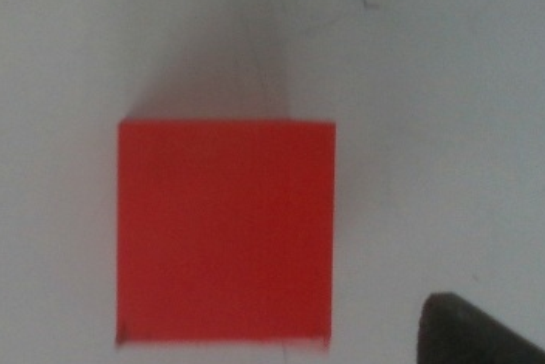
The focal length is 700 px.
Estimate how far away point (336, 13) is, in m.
0.192
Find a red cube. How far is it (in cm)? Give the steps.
Location: (225, 234)
Edge pixels: (224, 342), (226, 117)
Apparent span = sqrt((226 - 224)^2 + (342 - 117)^2) = 225 px
Physical span ≈ 4.9 cm
Distance = focal length * physical span / apparent span = 700 * 4.9 / 225 = 15.2 cm
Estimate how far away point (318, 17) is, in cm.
19.1
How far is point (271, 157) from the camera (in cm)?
15.0
